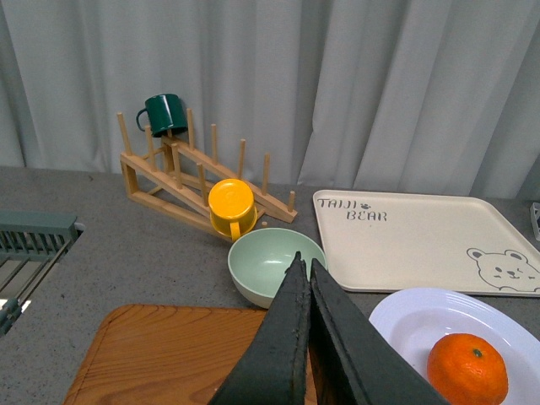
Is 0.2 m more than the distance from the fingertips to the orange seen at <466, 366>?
No
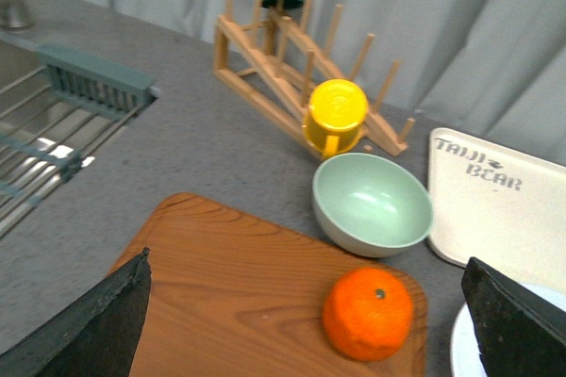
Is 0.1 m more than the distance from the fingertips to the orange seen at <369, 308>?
No
